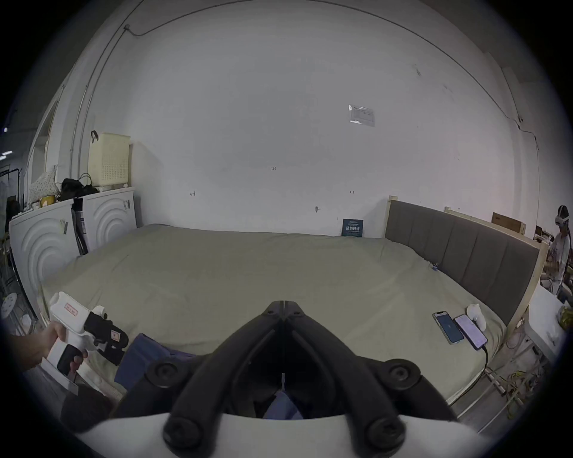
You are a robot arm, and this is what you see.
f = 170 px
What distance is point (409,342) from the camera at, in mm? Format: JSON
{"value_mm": 305}

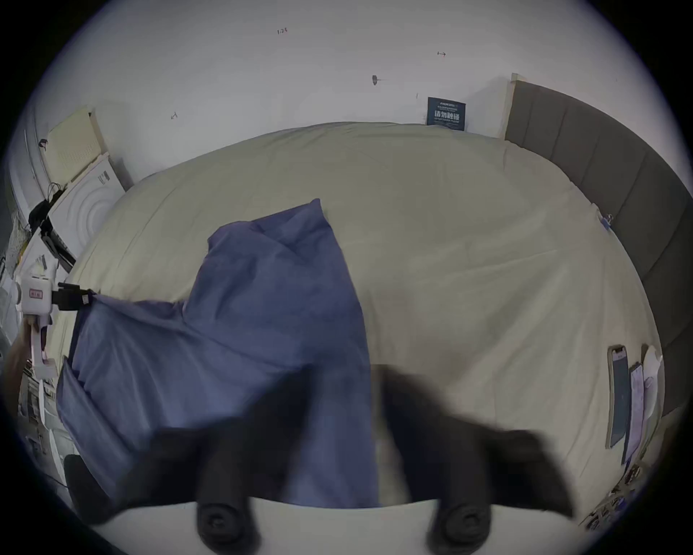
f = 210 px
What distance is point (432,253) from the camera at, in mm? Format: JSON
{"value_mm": 207}

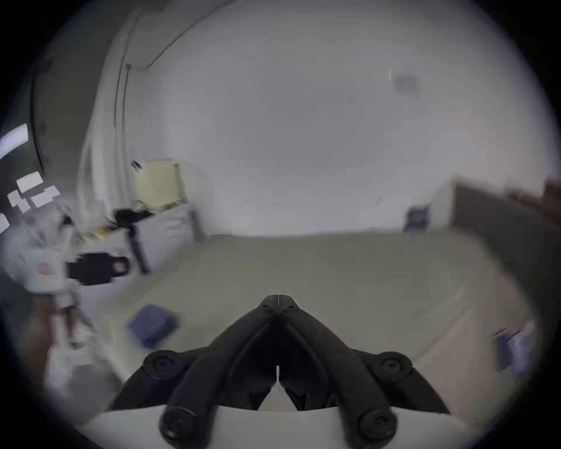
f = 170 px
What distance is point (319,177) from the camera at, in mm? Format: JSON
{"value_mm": 1058}

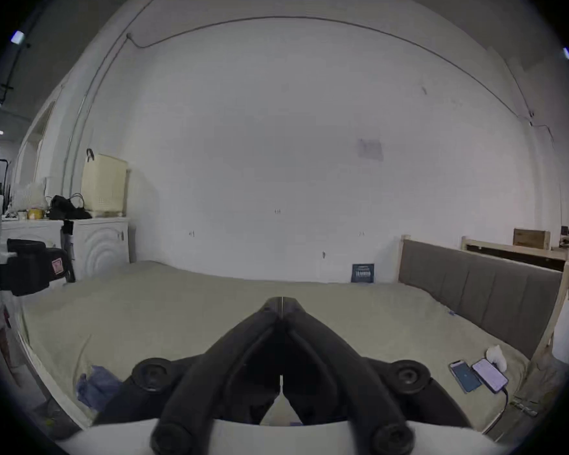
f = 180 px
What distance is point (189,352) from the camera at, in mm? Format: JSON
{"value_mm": 422}

